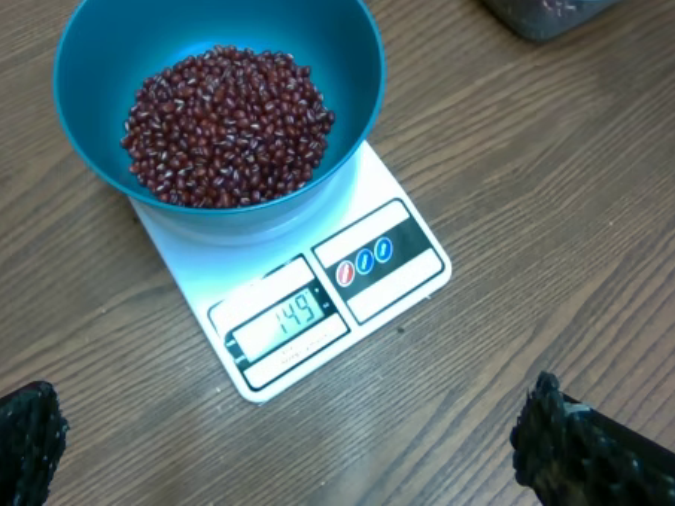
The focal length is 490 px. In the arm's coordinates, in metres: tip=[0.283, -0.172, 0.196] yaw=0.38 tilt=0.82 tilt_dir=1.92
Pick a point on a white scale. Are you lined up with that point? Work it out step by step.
White scale: at (292, 284)
Going straight down, the gripper lands at: (286, 417)
Offset right in the image: about 0.002 m
Offset up in the image: about 0.076 m
Image right, in the arm's axes = (cos(yaw), sin(yaw)) = (cos(0.38), sin(0.38)) = (0.929, 0.371)
Image up, in the arm's axes = (-sin(yaw), cos(yaw)) = (-0.371, 0.929)
Move = offset right * image right + offset up * image up = 0.002 * (0.929, 0.371) + 0.076 * (-0.371, 0.929) = (-0.026, 0.071) m
New position = tip + move = (0.283, -0.172) + (-0.026, 0.071) = (0.257, -0.101) m
Length of the move = sqrt((-0.026)^2 + 0.071^2) = 0.076 m
Lined up (within 0.02 m)? 0.076 >= 0.02, so no
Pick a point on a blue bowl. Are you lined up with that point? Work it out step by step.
Blue bowl: at (154, 15)
Going straight down, the gripper lands at: (286, 417)
Offset right in the image: about -0.084 m
Offset up in the image: about 0.225 m
Image right, in the arm's axes = (cos(yaw), sin(yaw)) = (cos(0.38), sin(0.38)) = (0.929, 0.371)
Image up, in the arm's axes = (-sin(yaw), cos(yaw)) = (-0.371, 0.929)
Move = offset right * image right + offset up * image up = -0.084 * (0.929, 0.371) + 0.225 * (-0.371, 0.929) = (-0.162, 0.178) m
New position = tip + move = (0.283, -0.172) + (-0.162, 0.178) = (0.121, 0.006) m
Length of the move = sqrt((-0.162)^2 + 0.178^2) = 0.241 m
Lined up (within 0.02 m)? 0.241 >= 0.02, so no
